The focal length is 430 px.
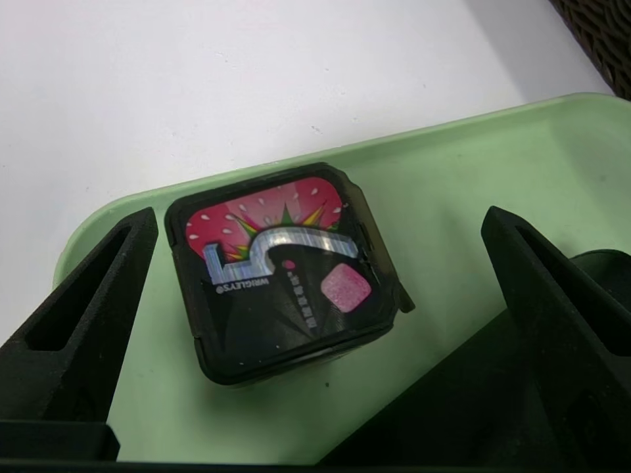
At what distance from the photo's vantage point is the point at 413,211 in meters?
0.188

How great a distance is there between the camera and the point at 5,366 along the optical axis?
65mm

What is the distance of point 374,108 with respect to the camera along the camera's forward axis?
20.8cm

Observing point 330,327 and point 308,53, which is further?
point 308,53

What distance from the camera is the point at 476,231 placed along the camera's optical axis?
188 millimetres

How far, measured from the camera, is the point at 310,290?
0.087 m

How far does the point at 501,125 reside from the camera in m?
0.208

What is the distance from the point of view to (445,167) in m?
0.198

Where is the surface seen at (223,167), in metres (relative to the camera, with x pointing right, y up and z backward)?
(-0.041, 0.031, -0.187)

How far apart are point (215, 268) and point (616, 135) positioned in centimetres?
21.2

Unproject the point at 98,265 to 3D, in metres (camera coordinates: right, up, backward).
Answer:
(-0.048, -0.006, -0.091)

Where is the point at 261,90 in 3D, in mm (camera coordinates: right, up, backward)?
(-26, 71, -205)

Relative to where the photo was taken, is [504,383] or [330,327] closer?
[330,327]

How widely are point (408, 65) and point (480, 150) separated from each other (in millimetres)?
58

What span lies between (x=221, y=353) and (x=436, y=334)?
0.361 feet

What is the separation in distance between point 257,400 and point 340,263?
3.40 inches

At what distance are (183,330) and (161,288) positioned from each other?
0.063 feet

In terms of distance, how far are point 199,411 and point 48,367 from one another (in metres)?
0.092

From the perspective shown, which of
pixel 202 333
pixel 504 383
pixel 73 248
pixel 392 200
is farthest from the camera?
pixel 392 200

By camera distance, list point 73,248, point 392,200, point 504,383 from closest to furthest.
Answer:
point 504,383 < point 73,248 < point 392,200

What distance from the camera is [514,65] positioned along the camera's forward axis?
22.8cm

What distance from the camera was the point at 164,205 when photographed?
171 millimetres

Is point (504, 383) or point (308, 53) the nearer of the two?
point (504, 383)
